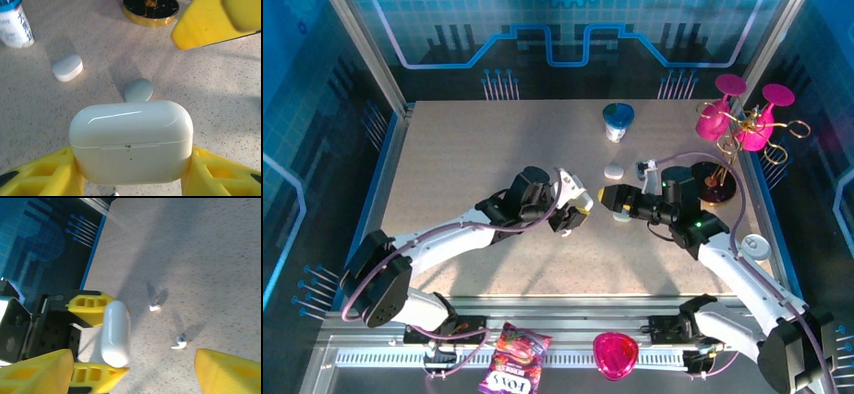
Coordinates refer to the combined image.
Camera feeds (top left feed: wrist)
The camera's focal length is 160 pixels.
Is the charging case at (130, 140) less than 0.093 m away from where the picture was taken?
yes
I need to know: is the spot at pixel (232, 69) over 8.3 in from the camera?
yes
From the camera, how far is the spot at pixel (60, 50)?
about 353 mm
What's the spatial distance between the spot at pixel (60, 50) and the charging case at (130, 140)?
about 348 mm
